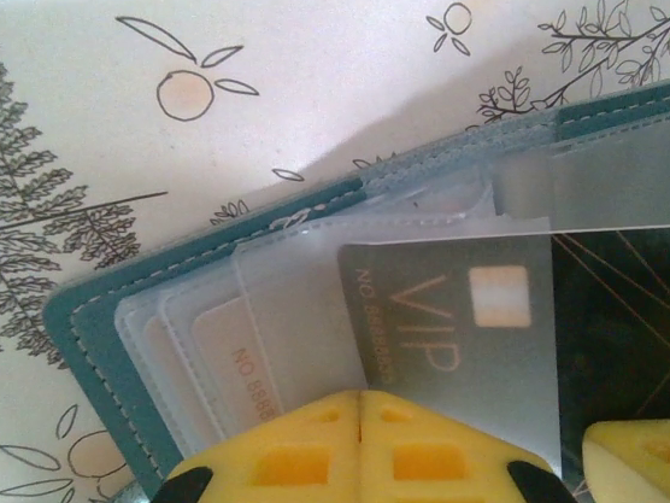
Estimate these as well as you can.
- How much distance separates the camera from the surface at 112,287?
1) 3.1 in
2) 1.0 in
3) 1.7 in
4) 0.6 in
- 1
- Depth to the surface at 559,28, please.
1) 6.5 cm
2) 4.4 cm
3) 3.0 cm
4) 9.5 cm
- 4
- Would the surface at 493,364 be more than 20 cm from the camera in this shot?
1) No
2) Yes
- 1
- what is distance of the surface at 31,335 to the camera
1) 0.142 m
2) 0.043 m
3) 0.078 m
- 3
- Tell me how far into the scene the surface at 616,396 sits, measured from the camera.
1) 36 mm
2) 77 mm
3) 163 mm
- 2
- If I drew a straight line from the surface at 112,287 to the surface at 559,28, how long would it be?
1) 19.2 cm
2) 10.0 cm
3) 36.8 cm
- 2
